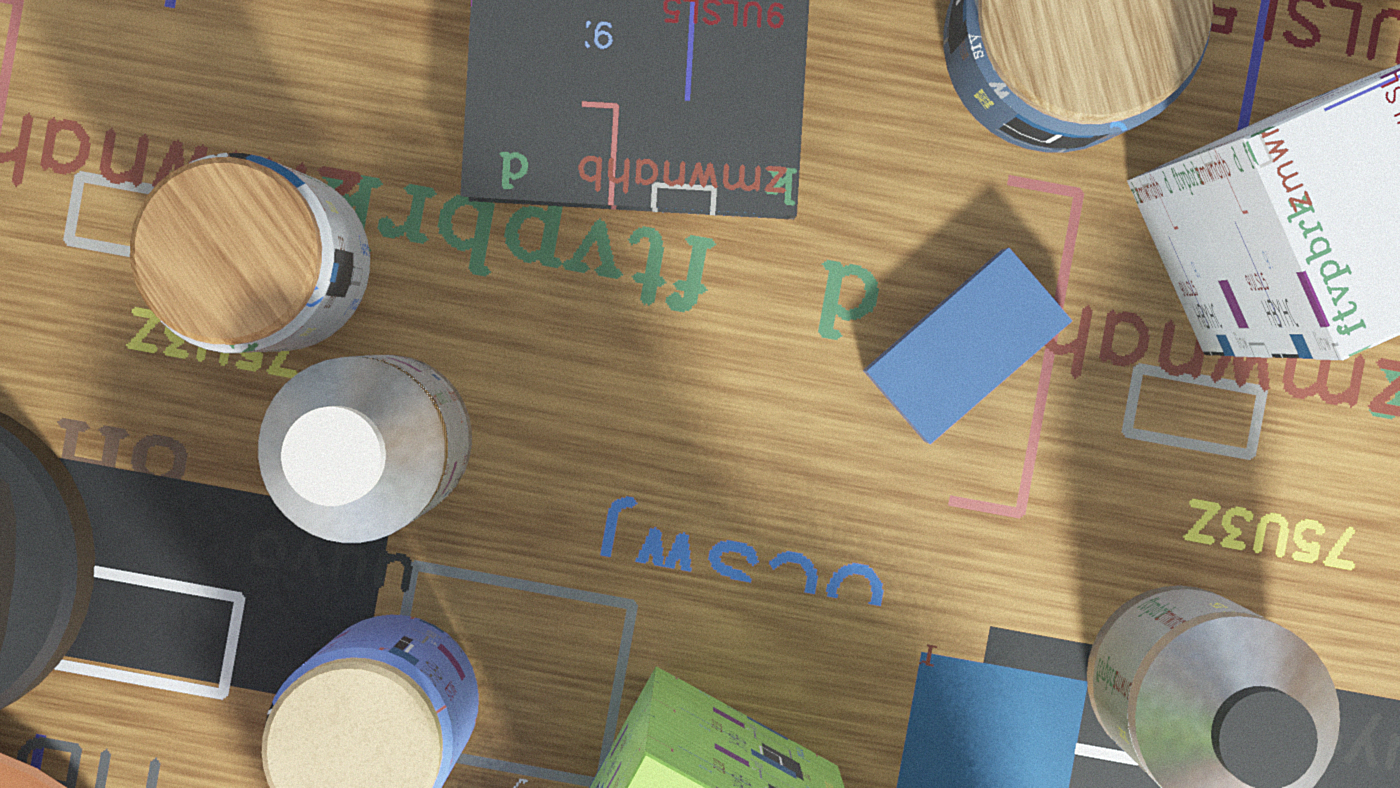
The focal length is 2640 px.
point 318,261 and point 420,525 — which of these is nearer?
point 318,261

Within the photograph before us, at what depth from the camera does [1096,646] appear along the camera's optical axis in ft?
3.104

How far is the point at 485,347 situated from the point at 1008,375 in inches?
7.38

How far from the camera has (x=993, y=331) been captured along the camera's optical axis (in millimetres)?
928

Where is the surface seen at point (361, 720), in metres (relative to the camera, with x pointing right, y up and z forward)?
(-0.106, -0.102, 0.829)

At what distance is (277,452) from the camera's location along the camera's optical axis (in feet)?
2.729

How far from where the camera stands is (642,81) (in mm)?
917

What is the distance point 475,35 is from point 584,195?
0.067 meters

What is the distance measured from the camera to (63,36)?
0.949 metres

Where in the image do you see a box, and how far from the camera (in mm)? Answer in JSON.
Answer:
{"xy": [1288, 227], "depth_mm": 747}

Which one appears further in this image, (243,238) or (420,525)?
(420,525)

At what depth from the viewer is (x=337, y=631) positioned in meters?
0.954

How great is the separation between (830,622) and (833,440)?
0.216 ft

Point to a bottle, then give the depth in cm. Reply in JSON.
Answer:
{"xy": [1212, 693], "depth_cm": 82.5}

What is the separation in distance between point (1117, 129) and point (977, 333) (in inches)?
3.92

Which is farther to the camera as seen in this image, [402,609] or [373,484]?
[402,609]

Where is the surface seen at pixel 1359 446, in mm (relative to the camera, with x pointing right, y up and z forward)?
(238, -19, 953)

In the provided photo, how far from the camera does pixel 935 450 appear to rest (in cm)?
95.3

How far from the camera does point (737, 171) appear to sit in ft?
3.012
